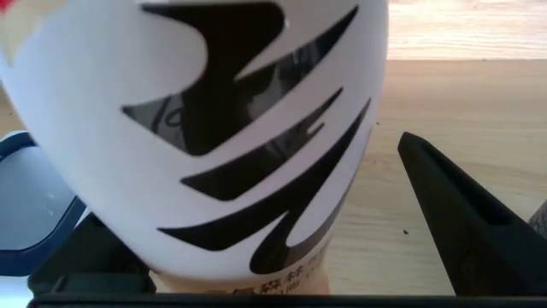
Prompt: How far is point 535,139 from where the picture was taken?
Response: 24.9 centimeters.

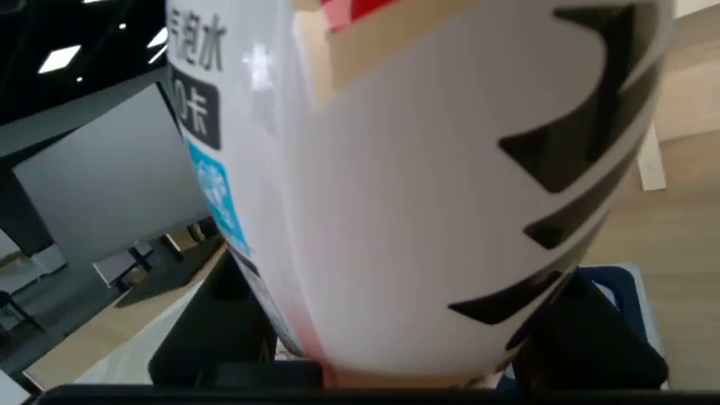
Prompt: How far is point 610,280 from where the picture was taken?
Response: 21.4 centimeters.

